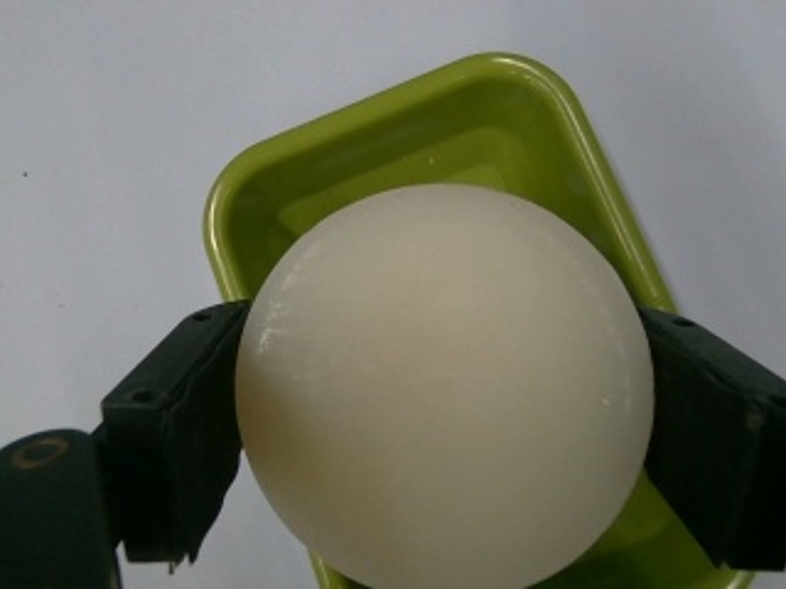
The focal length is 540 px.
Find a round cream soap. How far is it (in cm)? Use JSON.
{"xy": [443, 366], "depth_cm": 7.6}
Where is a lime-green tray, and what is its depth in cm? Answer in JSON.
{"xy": [482, 126], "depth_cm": 13.7}
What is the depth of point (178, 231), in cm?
16.4
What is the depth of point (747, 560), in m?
0.07
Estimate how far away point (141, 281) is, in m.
0.16
